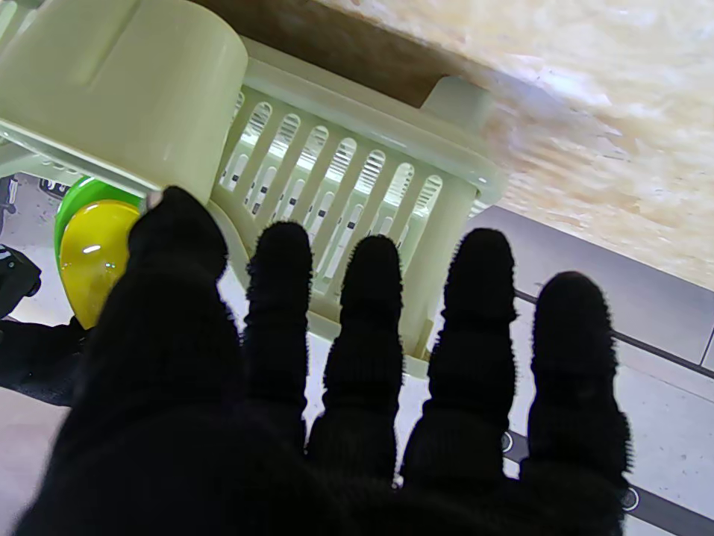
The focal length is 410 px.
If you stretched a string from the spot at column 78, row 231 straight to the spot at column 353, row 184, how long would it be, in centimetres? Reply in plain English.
The estimated distance from the spot at column 353, row 184 to the spot at column 78, row 231 is 24.7 cm.
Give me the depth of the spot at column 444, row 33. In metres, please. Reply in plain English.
From the lens, the spot at column 444, row 33 is about 0.237 m away.
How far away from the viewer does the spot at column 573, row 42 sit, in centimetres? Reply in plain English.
The spot at column 573, row 42 sits 20.0 cm from the camera.
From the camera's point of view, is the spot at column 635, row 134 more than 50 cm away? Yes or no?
No
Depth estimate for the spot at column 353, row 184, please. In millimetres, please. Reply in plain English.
The spot at column 353, row 184 lies at roughly 264 mm from the camera.
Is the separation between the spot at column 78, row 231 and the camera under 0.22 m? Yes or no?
No
